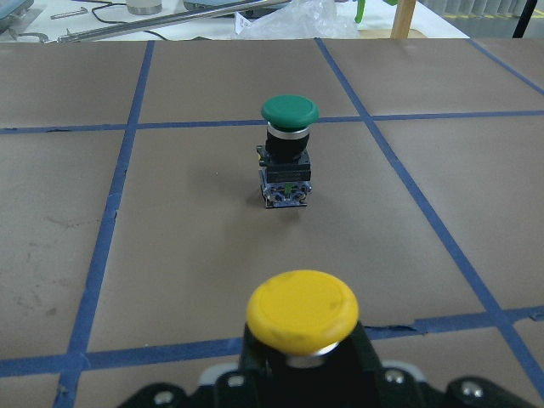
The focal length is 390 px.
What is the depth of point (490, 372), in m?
0.207
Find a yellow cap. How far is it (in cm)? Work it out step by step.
Pixel: (303, 312)
Endpoints: (253, 333), (350, 288)
Span in pixels = sqrt((350 - 253)**2 + (333 - 288)**2) = 107 px
Real span ~ 3.9 cm
Distance = focal length * real span / span in pixels = 390 * 3.9 / 107 = 14.2 cm
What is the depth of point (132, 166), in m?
0.336
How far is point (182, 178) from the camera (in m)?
0.324
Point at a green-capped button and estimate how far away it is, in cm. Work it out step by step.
Pixel: (290, 112)
Endpoints: (261, 113), (318, 113)
Span in pixels = 318 - 261 = 57 px
Real span ~ 3.7 cm
Distance = focal length * real span / span in pixels = 390 * 3.7 / 57 = 25.3 cm
